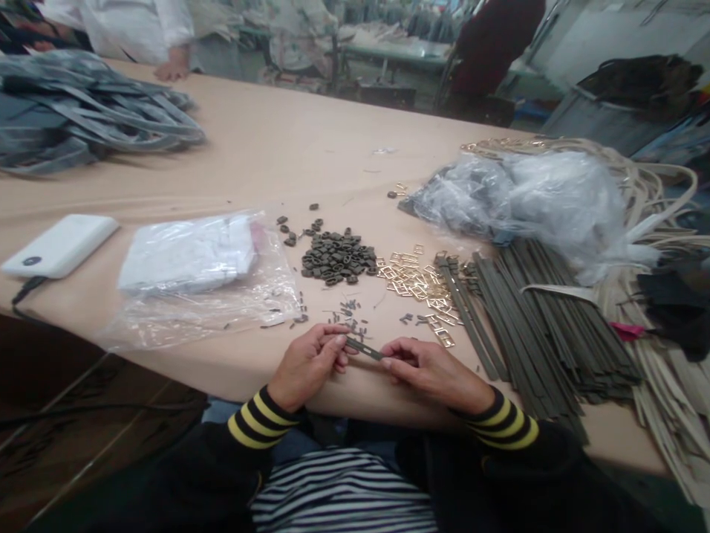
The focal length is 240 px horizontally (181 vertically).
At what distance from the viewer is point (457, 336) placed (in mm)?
339

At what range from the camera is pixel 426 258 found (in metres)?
0.435

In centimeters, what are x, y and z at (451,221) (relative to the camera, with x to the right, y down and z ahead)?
(18.6, -11.5, 45.5)

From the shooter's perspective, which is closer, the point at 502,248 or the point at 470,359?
the point at 470,359

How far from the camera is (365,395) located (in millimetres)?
278

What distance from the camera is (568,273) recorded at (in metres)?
0.389

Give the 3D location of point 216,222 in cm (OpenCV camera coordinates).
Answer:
(-22.5, -9.5, 38.6)

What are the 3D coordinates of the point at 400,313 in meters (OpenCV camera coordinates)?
(0.068, 0.093, 0.353)

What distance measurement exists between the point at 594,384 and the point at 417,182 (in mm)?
598

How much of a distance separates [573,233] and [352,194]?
43.5 cm

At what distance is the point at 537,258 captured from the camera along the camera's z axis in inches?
16.54

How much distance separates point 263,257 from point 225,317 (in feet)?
0.440

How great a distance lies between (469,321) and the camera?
0.353m

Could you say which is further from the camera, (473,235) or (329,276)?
(473,235)

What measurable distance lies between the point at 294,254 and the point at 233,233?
0.338ft

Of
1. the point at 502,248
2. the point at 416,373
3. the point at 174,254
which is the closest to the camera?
the point at 416,373

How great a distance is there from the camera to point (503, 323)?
1.160ft

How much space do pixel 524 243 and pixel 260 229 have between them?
0.486 meters

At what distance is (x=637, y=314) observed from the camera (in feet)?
1.087

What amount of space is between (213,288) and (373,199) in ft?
1.329

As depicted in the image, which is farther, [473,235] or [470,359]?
[473,235]

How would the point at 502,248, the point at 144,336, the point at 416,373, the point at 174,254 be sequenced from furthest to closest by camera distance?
the point at 502,248 > the point at 174,254 > the point at 144,336 > the point at 416,373

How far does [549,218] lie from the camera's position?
42.0 centimetres
